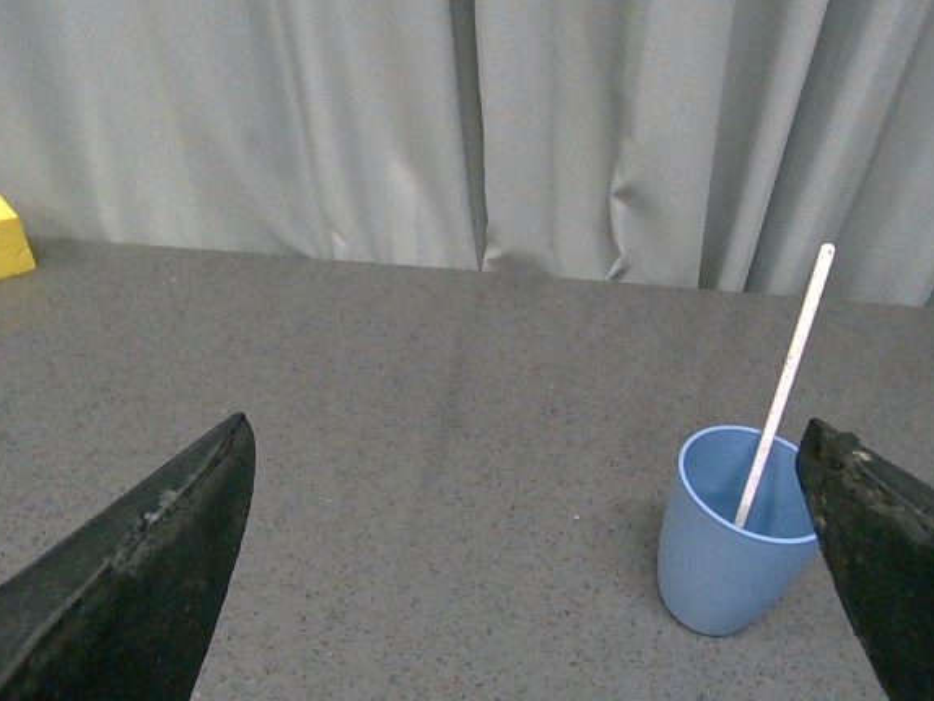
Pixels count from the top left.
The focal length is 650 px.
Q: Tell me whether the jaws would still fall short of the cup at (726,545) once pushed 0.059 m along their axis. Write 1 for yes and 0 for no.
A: 1
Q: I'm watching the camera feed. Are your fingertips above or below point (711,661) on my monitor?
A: Above.
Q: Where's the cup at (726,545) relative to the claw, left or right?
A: Right.
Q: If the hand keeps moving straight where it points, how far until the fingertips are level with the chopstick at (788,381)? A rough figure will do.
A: ~0.18 m.
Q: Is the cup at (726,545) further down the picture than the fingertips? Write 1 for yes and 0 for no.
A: 1.
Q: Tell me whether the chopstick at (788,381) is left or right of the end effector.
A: Right.
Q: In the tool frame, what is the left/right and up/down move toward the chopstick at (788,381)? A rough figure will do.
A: 0.15 m right, 0.11 m down.
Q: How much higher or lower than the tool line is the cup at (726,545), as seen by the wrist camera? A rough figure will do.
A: 0.18 m down.
